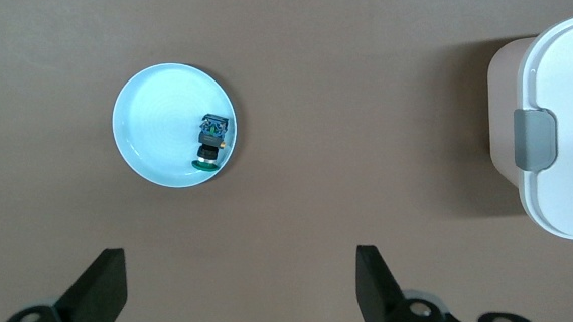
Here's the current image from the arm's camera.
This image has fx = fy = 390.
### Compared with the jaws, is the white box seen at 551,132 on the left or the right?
Easy: right.

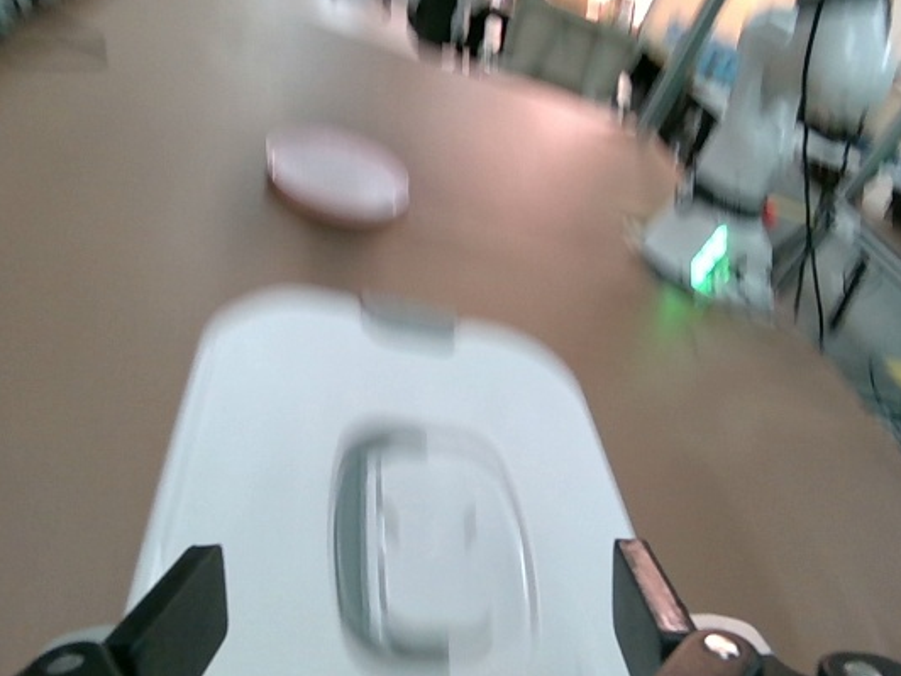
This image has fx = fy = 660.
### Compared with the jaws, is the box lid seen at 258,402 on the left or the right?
Easy: left.

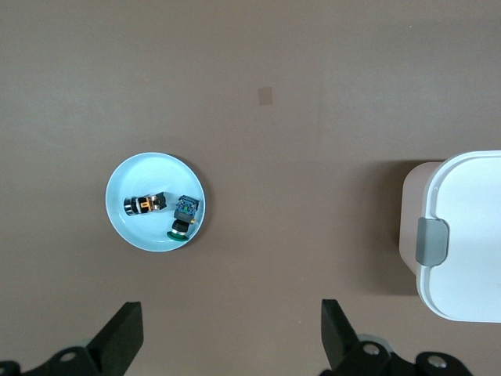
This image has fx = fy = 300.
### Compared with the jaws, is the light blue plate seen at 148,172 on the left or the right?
Easy: left.

